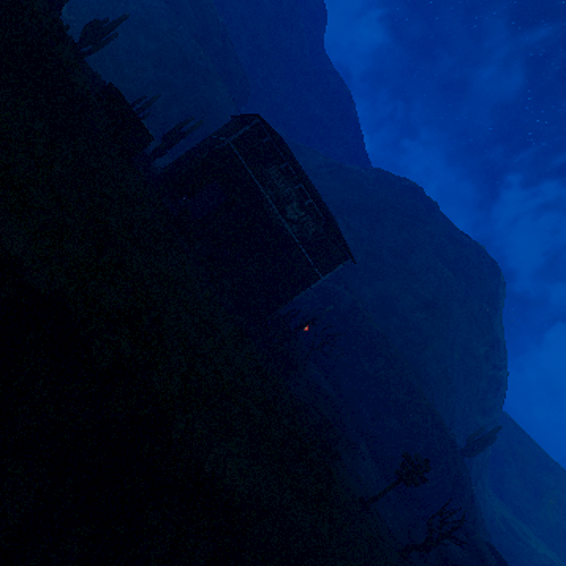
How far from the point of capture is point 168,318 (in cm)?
1638

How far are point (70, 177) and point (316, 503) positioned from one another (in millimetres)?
13921

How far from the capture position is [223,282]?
25.9 meters

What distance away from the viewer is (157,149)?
3189 cm

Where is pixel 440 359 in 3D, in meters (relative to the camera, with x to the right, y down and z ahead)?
(15.93, 7.50, 59.00)

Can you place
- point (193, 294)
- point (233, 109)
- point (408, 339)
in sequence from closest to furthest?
point (193, 294)
point (408, 339)
point (233, 109)

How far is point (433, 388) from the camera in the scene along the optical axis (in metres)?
56.1

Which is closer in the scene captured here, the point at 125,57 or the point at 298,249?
the point at 298,249

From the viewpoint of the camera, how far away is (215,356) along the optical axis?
1814 centimetres

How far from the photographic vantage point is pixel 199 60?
56.2 metres

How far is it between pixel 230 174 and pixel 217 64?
154 feet

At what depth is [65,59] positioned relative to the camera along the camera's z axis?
17.7 meters

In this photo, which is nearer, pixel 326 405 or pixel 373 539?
pixel 373 539

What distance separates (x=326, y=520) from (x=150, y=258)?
34.7 feet

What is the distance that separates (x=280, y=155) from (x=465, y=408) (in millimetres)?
46364

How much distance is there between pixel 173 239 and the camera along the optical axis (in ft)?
70.5

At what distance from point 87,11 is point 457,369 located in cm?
5697

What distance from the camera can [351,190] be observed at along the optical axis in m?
70.2

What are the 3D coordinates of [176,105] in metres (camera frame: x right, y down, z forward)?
(-11.70, -19.62, 52.50)

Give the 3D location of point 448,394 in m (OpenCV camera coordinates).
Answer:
(16.68, 11.10, 59.64)

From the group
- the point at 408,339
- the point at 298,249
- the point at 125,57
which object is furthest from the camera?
the point at 408,339

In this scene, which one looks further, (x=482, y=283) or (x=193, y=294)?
(x=482, y=283)

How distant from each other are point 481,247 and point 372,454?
46.2 m
